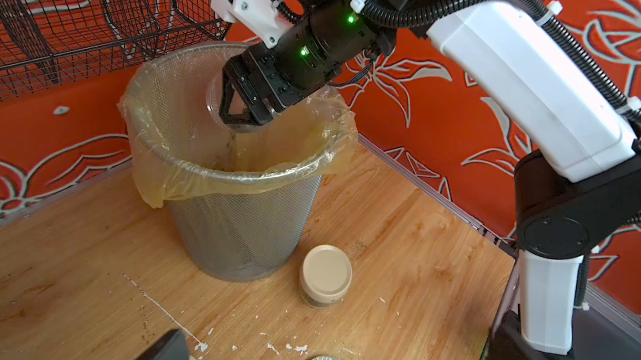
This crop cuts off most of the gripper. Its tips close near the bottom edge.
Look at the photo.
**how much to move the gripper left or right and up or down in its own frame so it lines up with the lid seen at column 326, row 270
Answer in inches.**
It's 0.6 inches to the left and 10.3 inches down in the gripper's frame.

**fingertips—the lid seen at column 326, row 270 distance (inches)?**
It's 15.7 inches.

